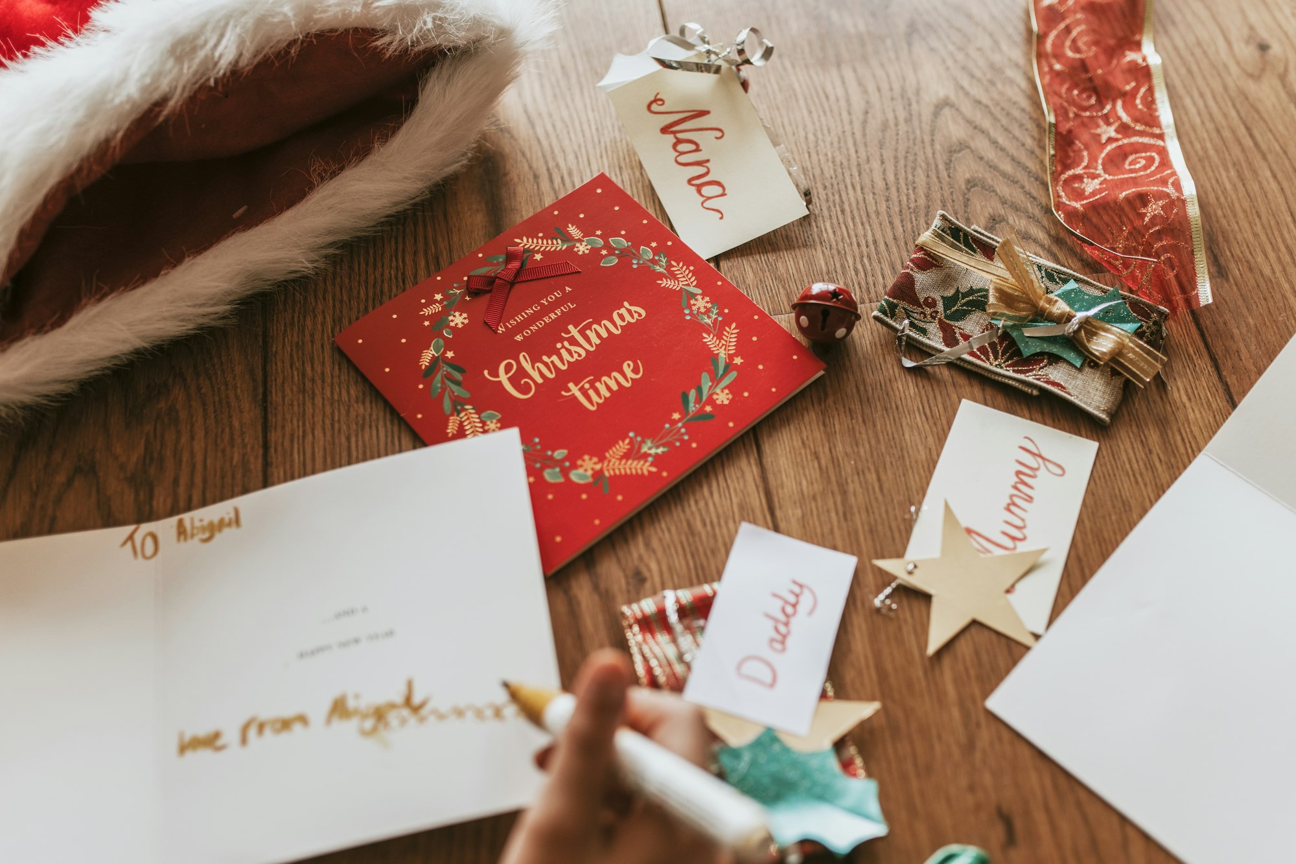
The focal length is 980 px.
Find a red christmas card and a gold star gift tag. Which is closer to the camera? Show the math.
Red christmas card: at (584, 360), depth ≈ 38.4 cm
Gold star gift tag: at (812, 741), depth ≈ 32.1 cm
Compare the depths: 32.1 < 38.4
Closer to the camera: gold star gift tag
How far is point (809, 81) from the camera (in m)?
0.445
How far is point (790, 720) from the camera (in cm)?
32.4
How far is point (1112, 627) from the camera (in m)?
0.340
